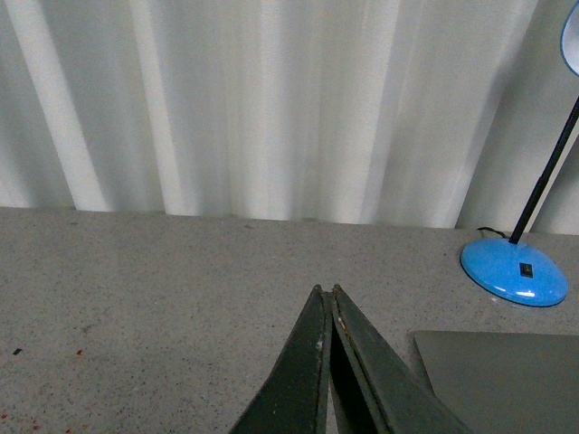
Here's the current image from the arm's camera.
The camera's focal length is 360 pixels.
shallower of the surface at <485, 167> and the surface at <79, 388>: the surface at <79, 388>
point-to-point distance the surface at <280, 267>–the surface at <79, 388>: 27 cm
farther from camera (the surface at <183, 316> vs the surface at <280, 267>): the surface at <280, 267>
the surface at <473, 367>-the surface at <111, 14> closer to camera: the surface at <473, 367>
